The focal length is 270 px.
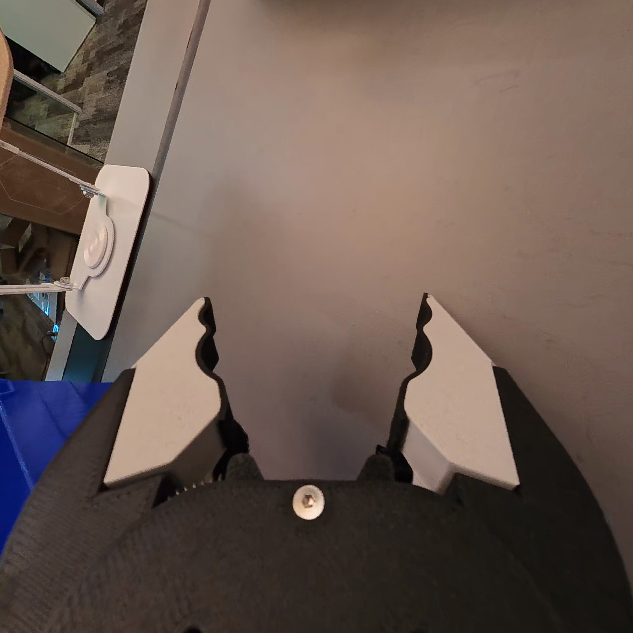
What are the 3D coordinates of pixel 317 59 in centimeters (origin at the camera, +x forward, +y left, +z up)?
(20.7, 0.0, 19.8)

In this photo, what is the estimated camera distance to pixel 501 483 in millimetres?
57

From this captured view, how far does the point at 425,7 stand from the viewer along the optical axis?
166mm

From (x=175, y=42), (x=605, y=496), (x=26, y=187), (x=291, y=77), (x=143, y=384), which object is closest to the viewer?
(x=143, y=384)

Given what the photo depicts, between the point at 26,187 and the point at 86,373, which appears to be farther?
the point at 26,187

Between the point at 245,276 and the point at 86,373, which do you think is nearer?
the point at 245,276

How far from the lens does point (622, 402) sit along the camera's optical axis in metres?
0.107

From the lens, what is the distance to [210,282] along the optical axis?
246mm

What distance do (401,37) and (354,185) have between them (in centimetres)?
9.7

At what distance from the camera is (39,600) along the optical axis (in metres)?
0.042

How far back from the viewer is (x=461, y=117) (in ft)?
0.488

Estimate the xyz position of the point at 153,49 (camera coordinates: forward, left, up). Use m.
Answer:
(0.354, 0.217, 0.352)

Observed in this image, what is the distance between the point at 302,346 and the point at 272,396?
4.5cm

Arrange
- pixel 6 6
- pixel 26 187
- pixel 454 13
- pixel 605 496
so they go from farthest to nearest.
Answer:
1. pixel 6 6
2. pixel 26 187
3. pixel 454 13
4. pixel 605 496

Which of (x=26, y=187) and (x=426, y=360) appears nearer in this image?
(x=426, y=360)

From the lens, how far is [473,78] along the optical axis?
14.8 cm

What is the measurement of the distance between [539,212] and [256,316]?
0.598 feet

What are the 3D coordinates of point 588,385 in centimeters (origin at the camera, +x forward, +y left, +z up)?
(11.2, -11.3, -2.9)

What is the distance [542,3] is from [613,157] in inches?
3.60

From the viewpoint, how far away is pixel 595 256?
4.53 inches

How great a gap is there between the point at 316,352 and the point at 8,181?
2689 millimetres

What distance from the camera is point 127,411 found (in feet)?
0.236

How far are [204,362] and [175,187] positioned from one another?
0.276 metres
